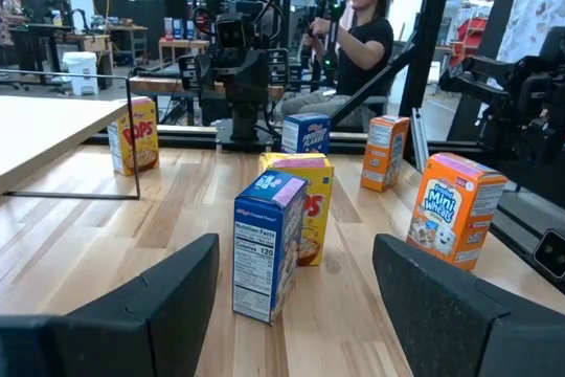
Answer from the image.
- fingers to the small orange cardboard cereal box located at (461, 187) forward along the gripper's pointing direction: 24cm
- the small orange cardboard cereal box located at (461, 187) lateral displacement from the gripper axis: right: 19cm
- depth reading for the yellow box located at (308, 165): 35cm
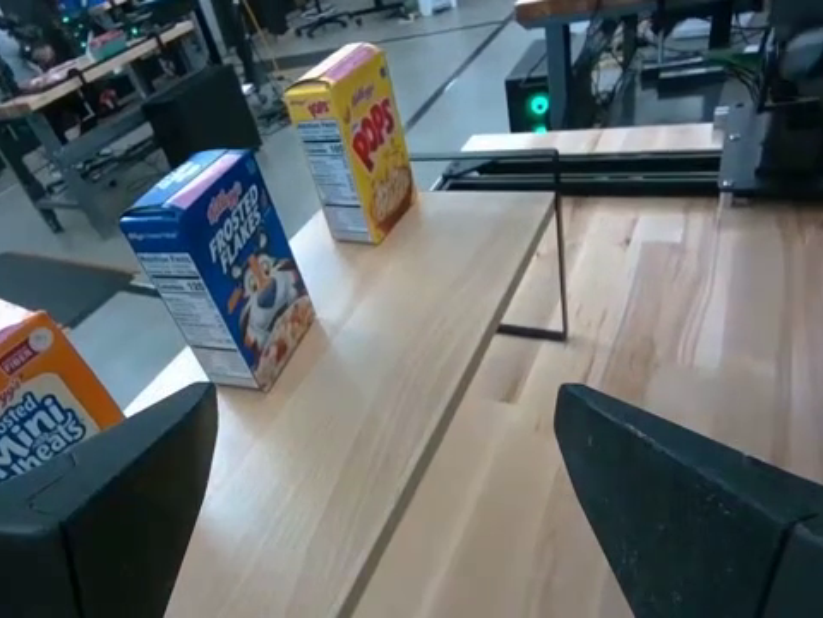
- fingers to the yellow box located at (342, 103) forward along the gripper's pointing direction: 29cm
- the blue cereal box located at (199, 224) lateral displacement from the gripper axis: left: 8cm
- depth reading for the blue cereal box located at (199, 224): 27cm
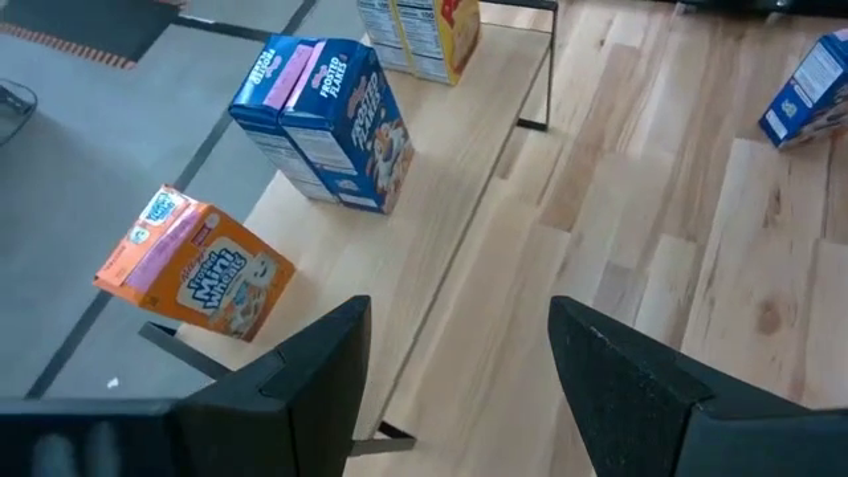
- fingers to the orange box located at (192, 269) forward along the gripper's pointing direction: 15cm
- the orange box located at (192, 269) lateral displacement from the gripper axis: left: 16cm
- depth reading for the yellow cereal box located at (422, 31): 36cm
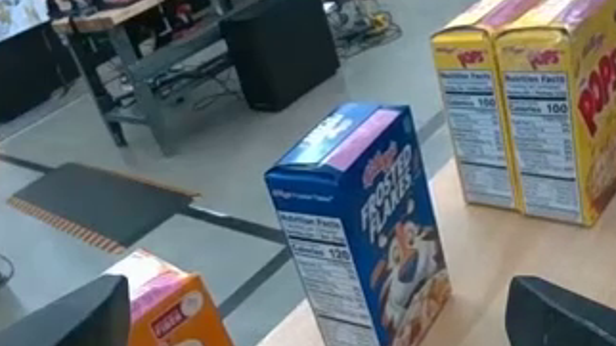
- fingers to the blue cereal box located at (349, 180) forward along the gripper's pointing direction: 16cm
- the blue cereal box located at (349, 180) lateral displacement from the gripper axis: right: 2cm
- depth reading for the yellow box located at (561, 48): 32cm
